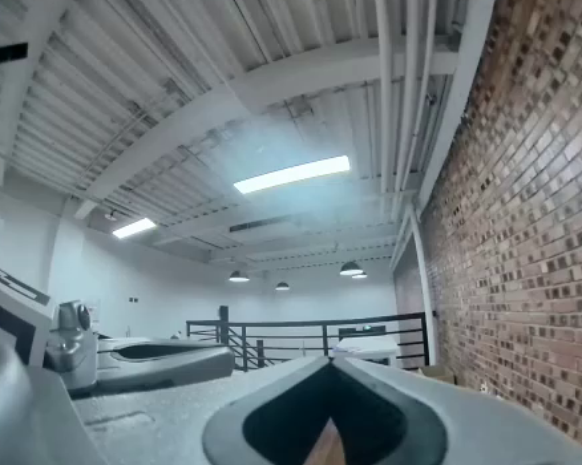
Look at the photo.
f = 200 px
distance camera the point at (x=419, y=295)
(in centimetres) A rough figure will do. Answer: 307
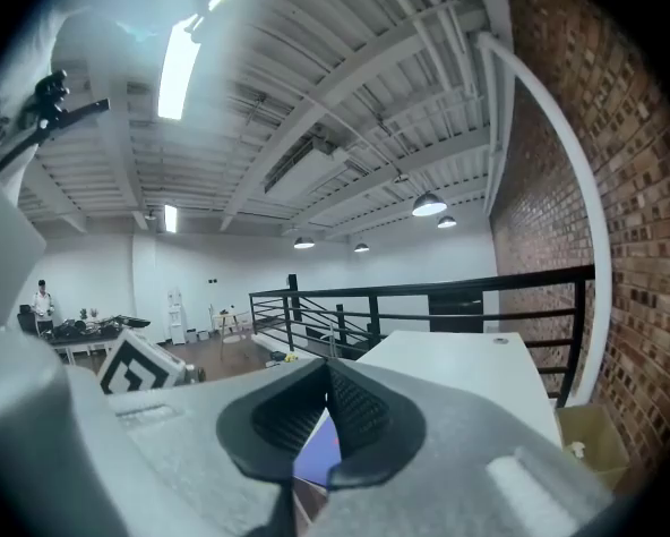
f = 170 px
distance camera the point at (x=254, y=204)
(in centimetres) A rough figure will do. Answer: 375
